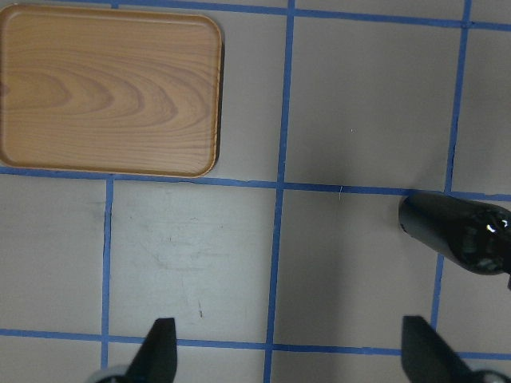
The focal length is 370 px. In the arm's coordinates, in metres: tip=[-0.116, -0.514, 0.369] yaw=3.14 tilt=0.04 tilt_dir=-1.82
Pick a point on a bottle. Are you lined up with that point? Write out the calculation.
Bottle: at (469, 231)
Spot straight below the gripper: (264, 215)
Gap right in the picture ≈ 0.198 m
Gap up in the picture ≈ 0.002 m
Picture right, in the arm's axes = (cos(yaw), sin(yaw)) = (cos(3.14), sin(3.14)) = (-1.000, 0.002)
Picture up, in the arm's axes = (-sin(yaw), cos(yaw)) = (-0.002, -1.000)
Move = gap right * picture right + gap up * picture up = 0.198 * (-1.000, 0.002) + 0.002 * (-0.002, -1.000) = (-0.198, -0.002) m
Target = tip + move = (-0.116, -0.514) + (-0.198, -0.002) = (-0.314, -0.516) m
Length of the move = sqrt((-0.198)^2 + (-0.002)^2) = 0.198 m
Lined up (within 0.02 m)? 0.198 >= 0.02, so no
